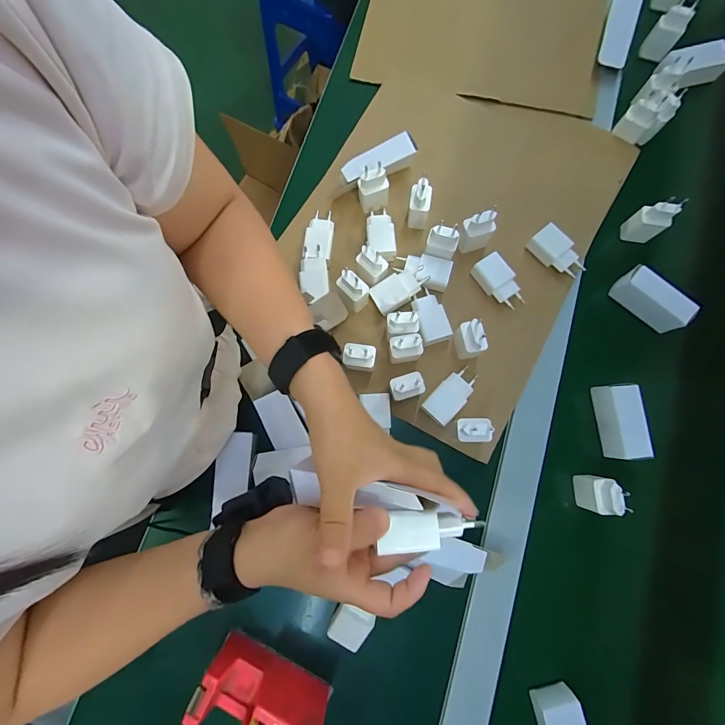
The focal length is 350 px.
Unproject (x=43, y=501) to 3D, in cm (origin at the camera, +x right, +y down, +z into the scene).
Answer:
(-15.1, 6.6, 16.5)

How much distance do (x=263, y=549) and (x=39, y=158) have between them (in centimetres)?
24.1

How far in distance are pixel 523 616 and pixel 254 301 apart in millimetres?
784

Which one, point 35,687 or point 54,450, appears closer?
point 54,450

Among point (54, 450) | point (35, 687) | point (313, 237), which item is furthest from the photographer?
point (313, 237)

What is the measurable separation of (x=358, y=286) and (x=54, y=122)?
31.3 cm

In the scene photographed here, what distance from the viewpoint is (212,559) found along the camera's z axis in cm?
24.5

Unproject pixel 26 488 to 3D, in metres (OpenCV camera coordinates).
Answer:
(-0.153, 0.057, 0.158)

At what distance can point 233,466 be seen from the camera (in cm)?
43.9

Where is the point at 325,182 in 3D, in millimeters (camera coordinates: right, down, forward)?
(-57, -274, 530)

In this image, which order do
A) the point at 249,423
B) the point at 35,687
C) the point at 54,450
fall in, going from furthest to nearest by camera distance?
the point at 249,423 → the point at 35,687 → the point at 54,450

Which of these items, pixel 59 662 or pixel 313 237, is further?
pixel 313 237

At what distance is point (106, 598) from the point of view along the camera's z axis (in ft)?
0.833

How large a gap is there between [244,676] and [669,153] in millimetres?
2007

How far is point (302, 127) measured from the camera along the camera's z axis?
3.524 ft

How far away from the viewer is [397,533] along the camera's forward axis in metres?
0.238

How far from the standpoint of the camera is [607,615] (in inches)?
24.86

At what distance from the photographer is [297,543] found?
236mm

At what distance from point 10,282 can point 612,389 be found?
545mm

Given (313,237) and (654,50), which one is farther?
(654,50)

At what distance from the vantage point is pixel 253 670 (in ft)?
1.228

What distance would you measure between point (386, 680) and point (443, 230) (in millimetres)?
566

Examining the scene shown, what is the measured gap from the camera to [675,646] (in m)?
0.577
